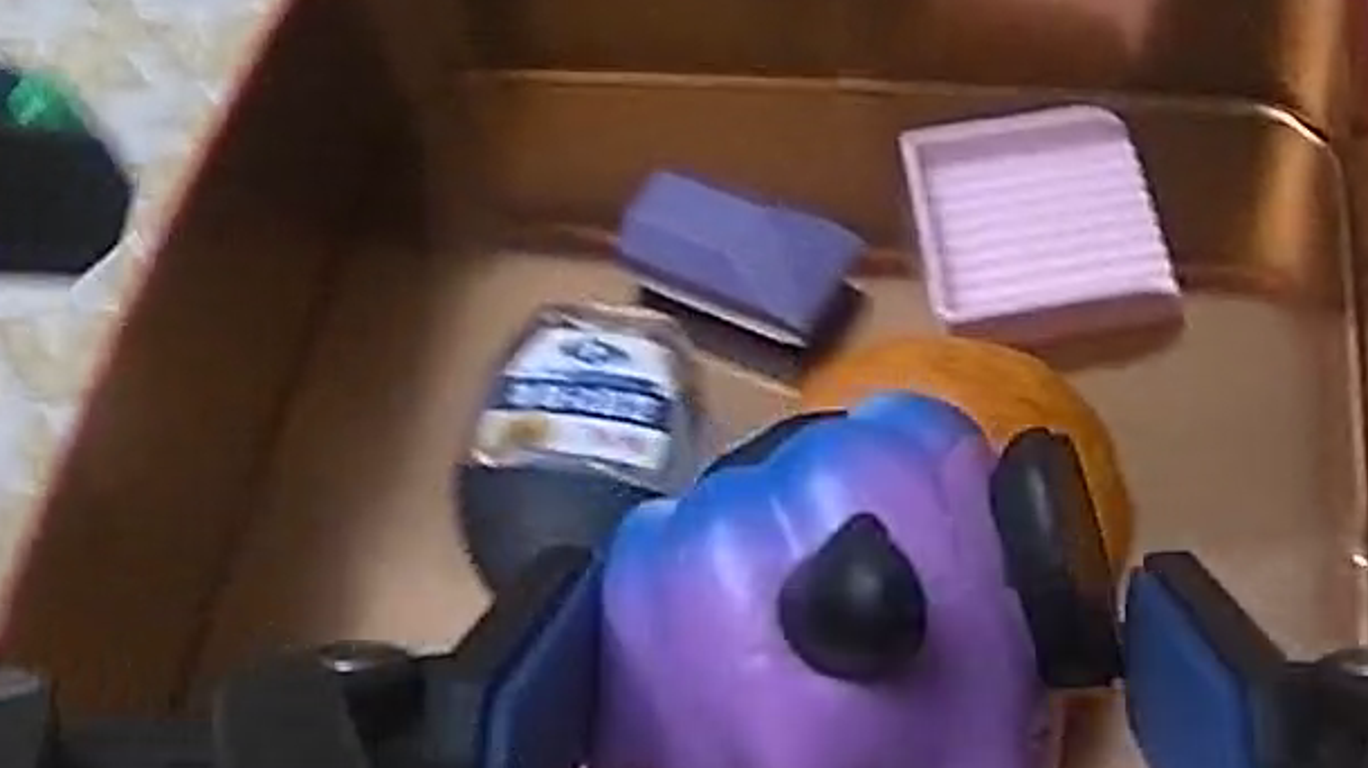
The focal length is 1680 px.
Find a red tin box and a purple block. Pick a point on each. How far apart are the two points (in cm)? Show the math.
Red tin box: pixel (279, 104), depth ~ 27.1 cm
Purple block: pixel (735, 254), depth ~ 27.9 cm
Difference in the image plane ~ 8.1 cm
Depth difference = 27.9 - 27.1 = 0.8 cm
Distance = sqrt(difference in the image plane**2 + depth difference**2) = sqrt(8.1**2 + 0.8**2) = 8.1 cm
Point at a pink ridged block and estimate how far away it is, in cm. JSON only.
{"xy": [1038, 216], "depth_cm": 29.1}
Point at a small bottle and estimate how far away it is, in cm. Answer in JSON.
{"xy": [571, 430], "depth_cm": 25.4}
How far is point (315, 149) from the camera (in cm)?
28.6
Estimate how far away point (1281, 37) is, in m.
0.288
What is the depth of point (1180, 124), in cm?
30.6
